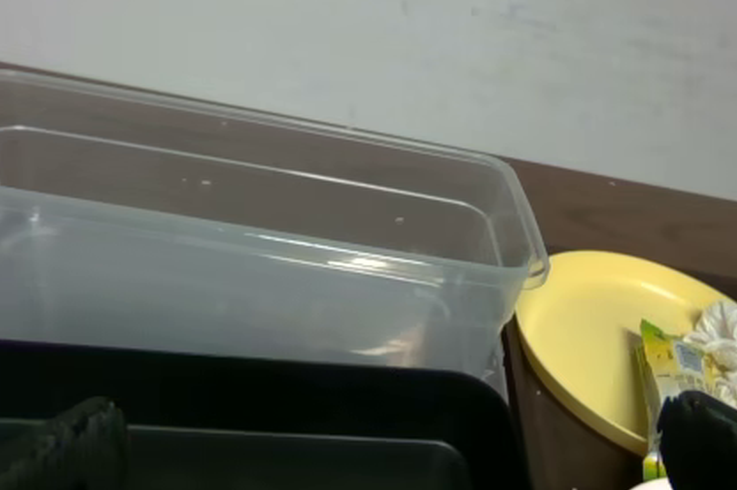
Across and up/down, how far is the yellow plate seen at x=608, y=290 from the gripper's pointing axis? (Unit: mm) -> Right: 160mm, down: 158mm
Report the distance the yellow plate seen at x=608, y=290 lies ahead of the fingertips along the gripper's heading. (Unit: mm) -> 285mm
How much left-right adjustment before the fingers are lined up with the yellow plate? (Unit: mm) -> Right: 160mm
